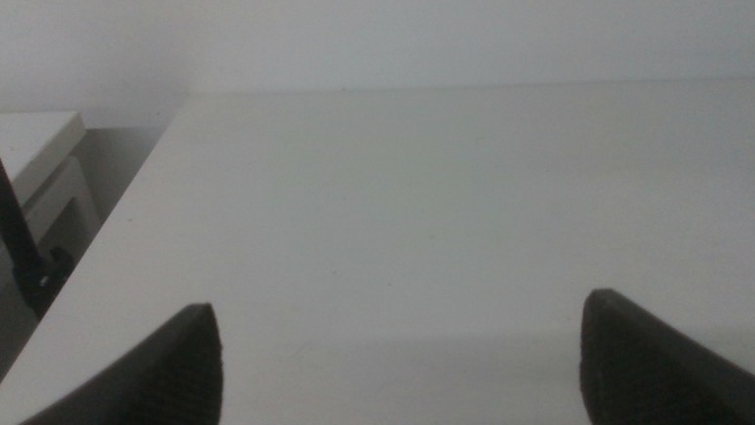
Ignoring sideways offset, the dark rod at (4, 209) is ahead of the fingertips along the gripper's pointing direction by 27.4 cm.
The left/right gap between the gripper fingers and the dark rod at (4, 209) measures 26.3 cm to the left.
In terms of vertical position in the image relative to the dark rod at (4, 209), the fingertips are further down.
